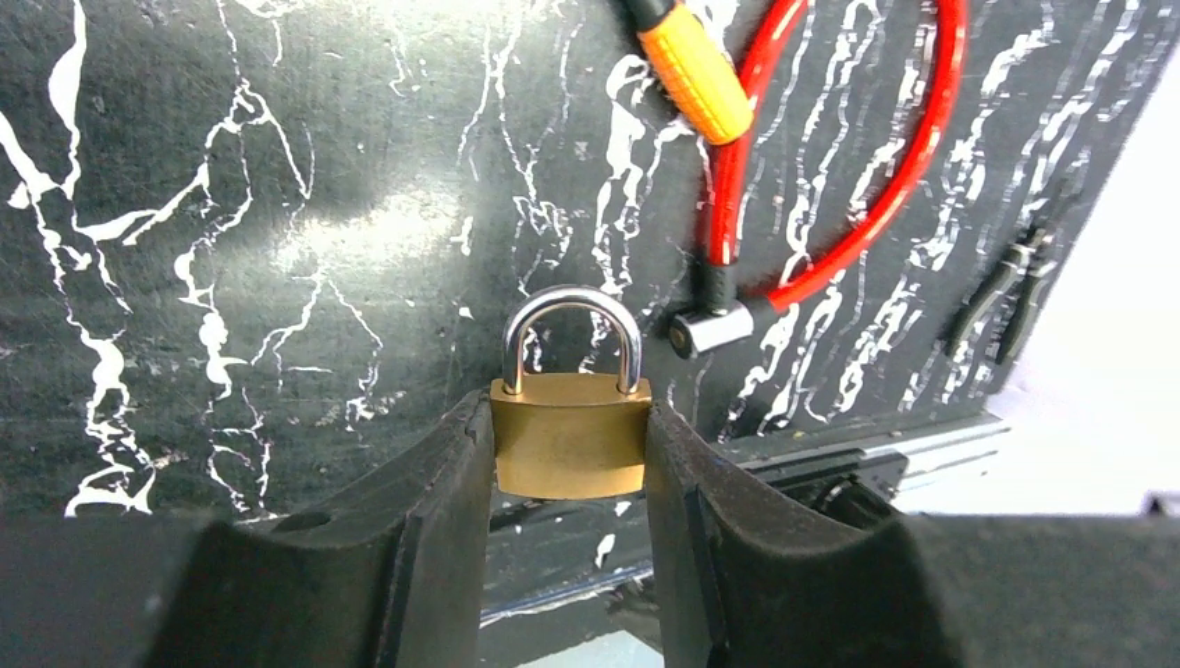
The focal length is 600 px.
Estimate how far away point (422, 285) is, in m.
0.253
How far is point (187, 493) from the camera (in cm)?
24.0
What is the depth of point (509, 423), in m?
0.138
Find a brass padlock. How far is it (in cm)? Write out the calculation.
Pixel: (571, 448)
Endpoints: (490, 393), (650, 393)
Span in the image = 650 - 490 = 160 px
Real span ≈ 3.8 cm
Distance = focal length * real span / span in the image = 600 * 3.8 / 160 = 14.2 cm
